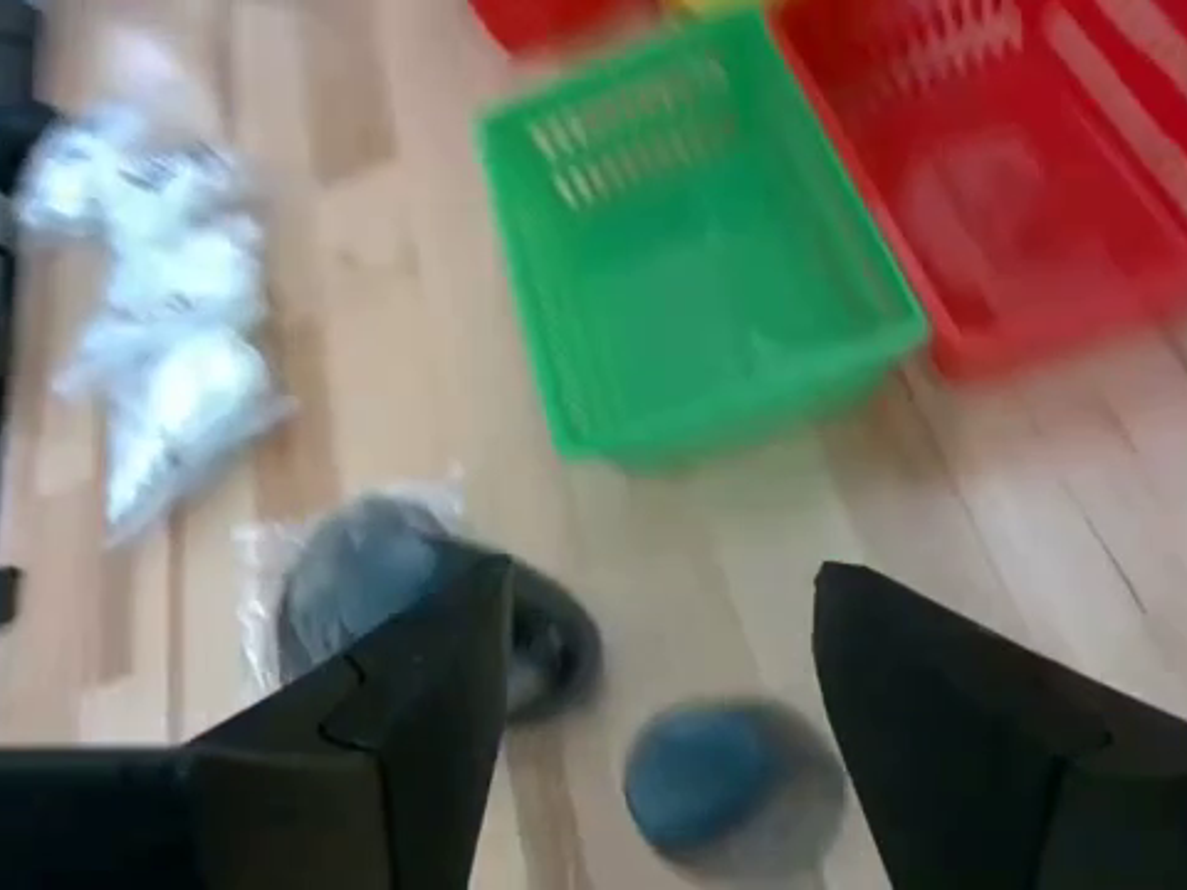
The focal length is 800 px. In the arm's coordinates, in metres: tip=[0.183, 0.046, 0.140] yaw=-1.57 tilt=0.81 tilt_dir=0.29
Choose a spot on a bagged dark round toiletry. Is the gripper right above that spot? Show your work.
Bagged dark round toiletry: pixel (703, 782)
Going straight down, the gripper lands at: (767, 699)
Gap right in the image ≈ -0.004 m
Gap up in the image ≈ -0.025 m
Image right, in the arm's axes = (cos(yaw), sin(yaw)) = (cos(-1.57), sin(-1.57)) = (0.001, -1.000)
Image up, in the arm's axes = (-sin(yaw), cos(yaw)) = (1.000, 0.001)
Move = gap right × image right + gap up × image up = -0.004 × (0.001, -1.000) + (-0.025) × (1.000, 0.001) = (-0.025, 0.004) m
Target = tip + move = (0.183, 0.046) + (-0.025, 0.004) = (0.158, 0.050) m
Length of the move = √((-0.025)² + 0.004²) = 0.025 m
Lined up (within 0.02 m)? 0.025 ≥ 0.02, so no
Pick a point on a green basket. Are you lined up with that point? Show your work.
Green basket: pixel (691, 248)
Going straight down, the gripper lands at: (767, 699)
Gap right in the image ≈ -0.015 m
Gap up in the image ≈ 0.172 m
Image right, in the arm's axes = (cos(yaw), sin(yaw)) = (cos(-1.57), sin(-1.57)) = (0.001, -1.000)
Image up, in the arm's axes = (-sin(yaw), cos(yaw)) = (1.000, 0.001)
Move = gap right × image right + gap up × image up = -0.015 × (0.001, -1.000) + 0.172 × (1.000, 0.001) = (0.172, 0.015) m
Target = tip + move = (0.183, 0.046) + (0.172, 0.015) = (0.355, 0.061) m
Length of the move = √(0.172² + 0.015²) = 0.173 m
Lined up (within 0.02 m)? 0.173 ≥ 0.02, so no
